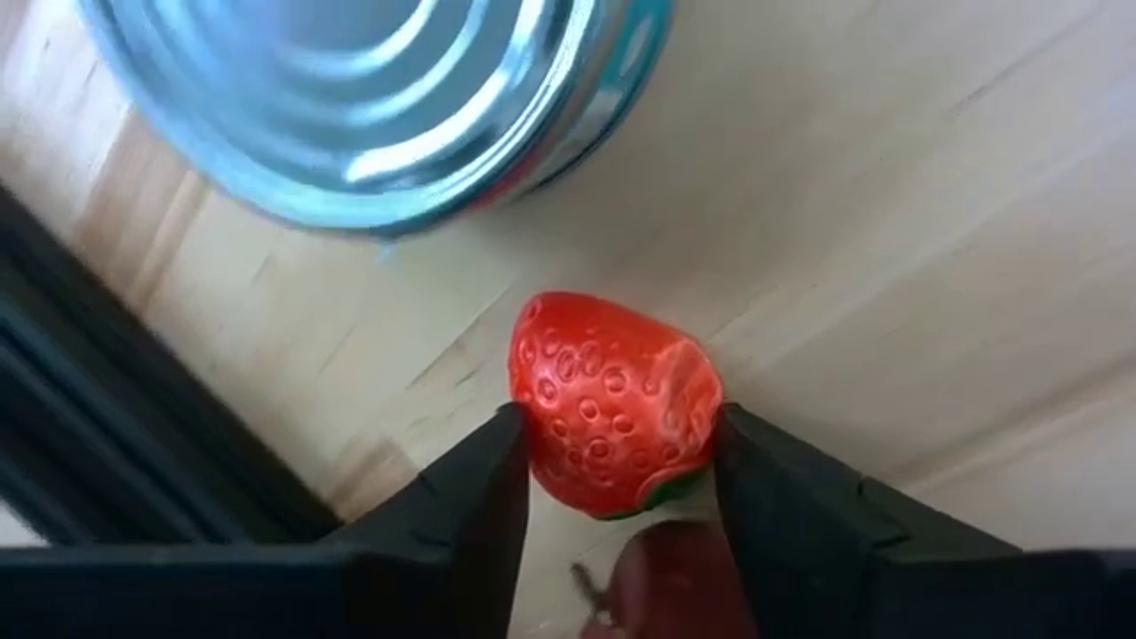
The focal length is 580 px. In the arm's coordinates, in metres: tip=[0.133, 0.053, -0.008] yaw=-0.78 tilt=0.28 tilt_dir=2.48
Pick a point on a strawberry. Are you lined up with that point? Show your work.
Strawberry: at (613, 426)
Spot straight below the gripper: (626, 425)
Error right in the image ≈ 0.001 m
Error up in the image ≈ 0.006 m
Image right, in the arm's axes = (cos(yaw), sin(yaw)) = (cos(-0.78), sin(-0.78)) = (0.711, -0.703)
Image up, in the arm's axes = (-sin(yaw), cos(yaw)) = (0.703, 0.711)
Move = error right × image right + error up × image up = 0.001 × (0.711, -0.703) + 0.006 × (0.703, 0.711) = (0.005, 0.004) m
Goal = tip + move = (0.133, 0.053) + (0.005, 0.004) = (0.138, 0.057) m
Distance to move = √(0.005² + 0.004²) = 0.006 m
Lined up (within 0.02 m)? 0.006 < 0.02, so yes
